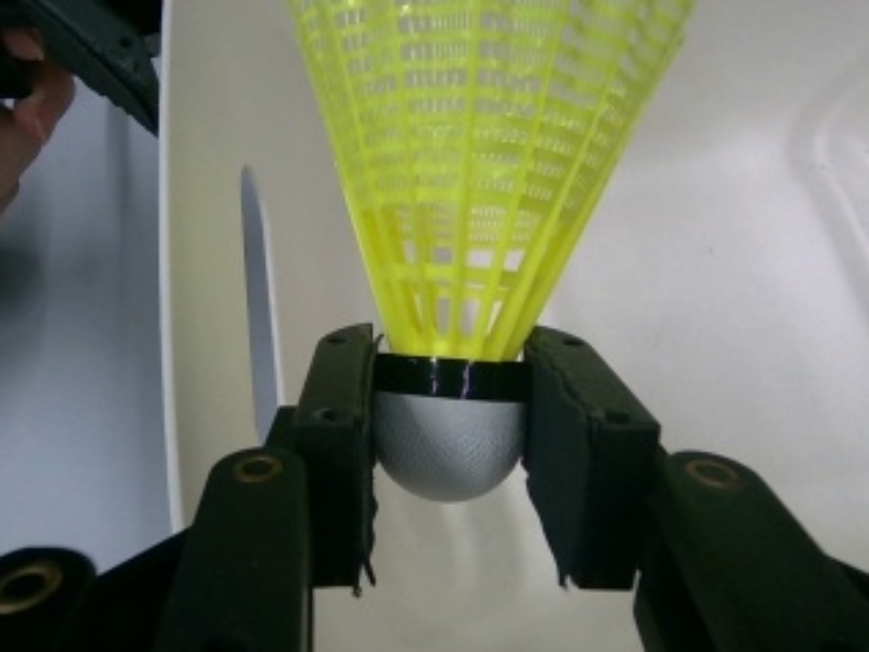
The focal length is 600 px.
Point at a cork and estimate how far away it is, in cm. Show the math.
Pixel: (448, 445)
Edges: (442, 501), (451, 400)
Size in pixels = sqrt((451 - 442)**2 + (501 - 400)**2) = 101 px
Real size ~ 1.5 cm
Distance from the camera = focal length * real size / size in pixels = 600 * 1.5 / 101 = 8.9 cm
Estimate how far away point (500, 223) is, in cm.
8.1
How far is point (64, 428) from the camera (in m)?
0.259
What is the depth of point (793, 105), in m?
0.244
